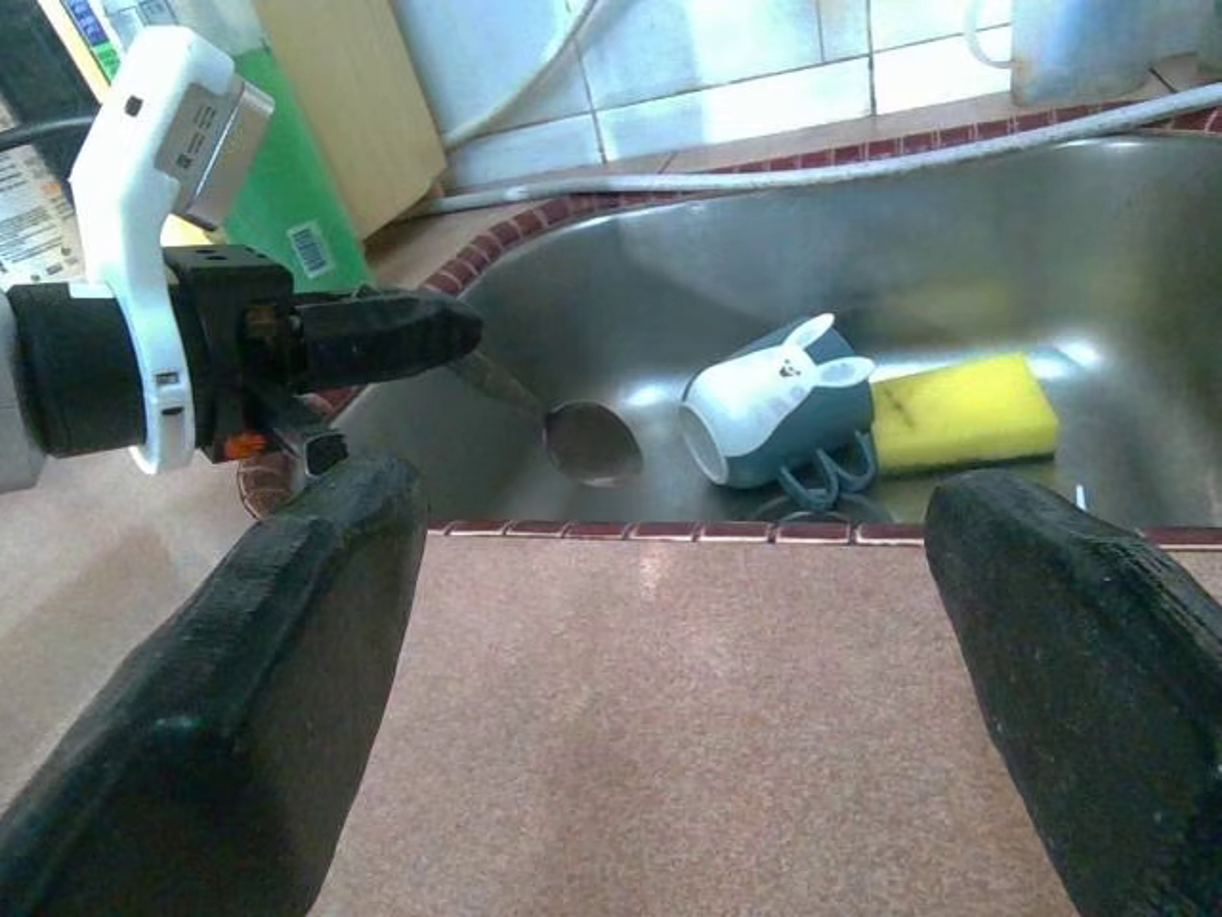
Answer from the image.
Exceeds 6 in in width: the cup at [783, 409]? Nope.
